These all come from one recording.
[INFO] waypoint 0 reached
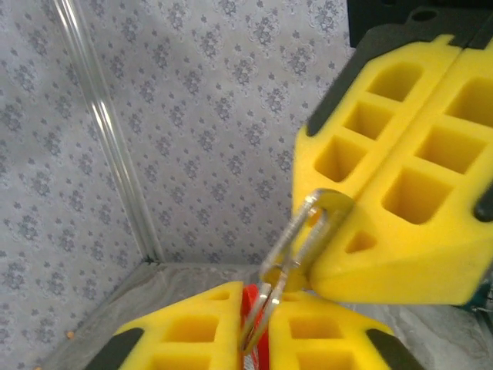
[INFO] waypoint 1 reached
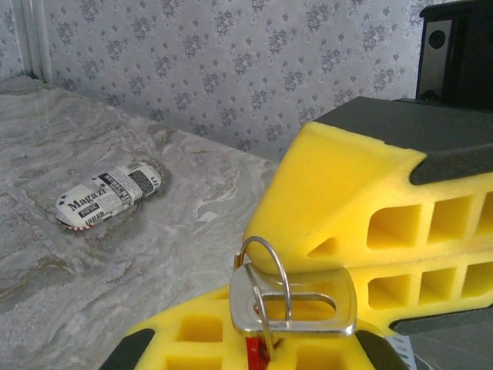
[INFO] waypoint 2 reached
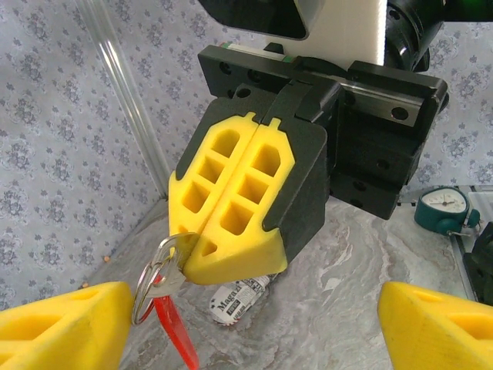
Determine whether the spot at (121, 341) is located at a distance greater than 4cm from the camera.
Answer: yep
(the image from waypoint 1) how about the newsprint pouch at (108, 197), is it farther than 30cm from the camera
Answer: yep
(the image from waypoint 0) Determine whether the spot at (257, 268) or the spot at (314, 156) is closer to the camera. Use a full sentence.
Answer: For the spot at (257, 268) versus the spot at (314, 156), closer to the camera is the spot at (314, 156).
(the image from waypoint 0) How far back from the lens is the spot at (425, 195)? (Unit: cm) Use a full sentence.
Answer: In camera coordinates, the spot at (425, 195) has a depth of 6cm.
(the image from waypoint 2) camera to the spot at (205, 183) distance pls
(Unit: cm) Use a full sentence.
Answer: The z-distance from the camera to the spot at (205, 183) is 11cm.
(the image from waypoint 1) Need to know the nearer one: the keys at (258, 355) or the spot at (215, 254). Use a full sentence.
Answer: Comparing the keys at (258, 355) with the spot at (215, 254), the nearer to the camera is the keys at (258, 355).
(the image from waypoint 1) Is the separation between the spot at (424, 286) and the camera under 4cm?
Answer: nope
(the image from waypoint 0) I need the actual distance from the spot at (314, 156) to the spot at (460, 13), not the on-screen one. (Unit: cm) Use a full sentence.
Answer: The spot at (460, 13) lies at a distance from the spot at (314, 156) of about 5cm.
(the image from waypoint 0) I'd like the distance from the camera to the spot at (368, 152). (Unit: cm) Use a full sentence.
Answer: In camera coordinates, the spot at (368, 152) has a depth of 7cm.
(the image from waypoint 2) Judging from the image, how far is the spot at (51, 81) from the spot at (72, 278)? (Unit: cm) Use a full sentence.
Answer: The distance from the spot at (51, 81) to the spot at (72, 278) is 42cm.
